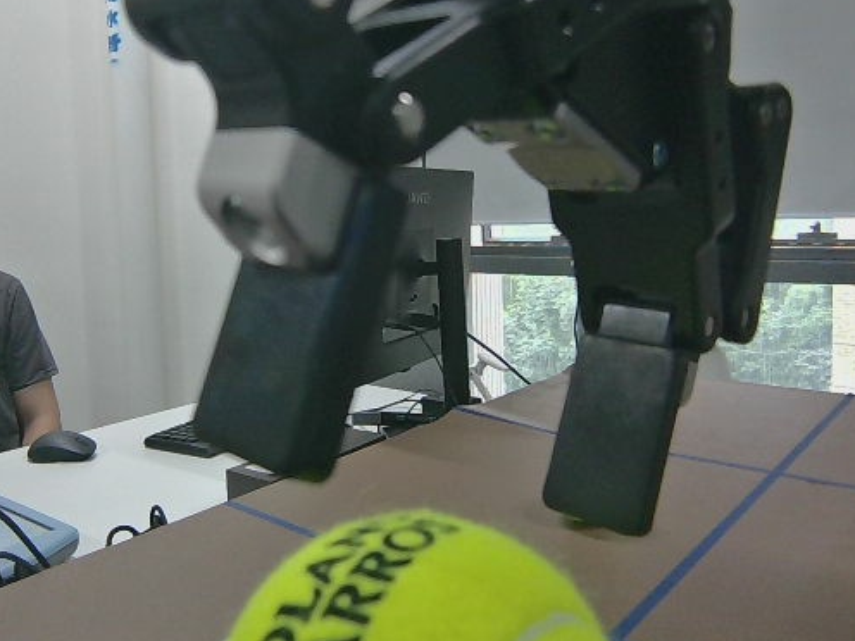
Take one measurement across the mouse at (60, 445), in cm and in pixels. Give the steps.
Physical span: about 9.9 cm
Edge pixels: (29, 447), (94, 444)
Span in the image = sqrt((94 - 29)^2 + (447 - 444)^2) = 65 px
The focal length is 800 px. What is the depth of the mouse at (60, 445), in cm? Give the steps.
Distance from the camera = focal length * physical span / span in the image = 800 * 9.9 / 65 = 121.8 cm
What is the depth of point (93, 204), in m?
2.649
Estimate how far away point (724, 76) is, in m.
0.155
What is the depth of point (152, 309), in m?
2.594
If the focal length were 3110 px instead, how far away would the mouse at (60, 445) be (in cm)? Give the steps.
Distance from the camera = focal length * physical span / span in the image = 3110 * 9.9 / 65 = 473.7 cm
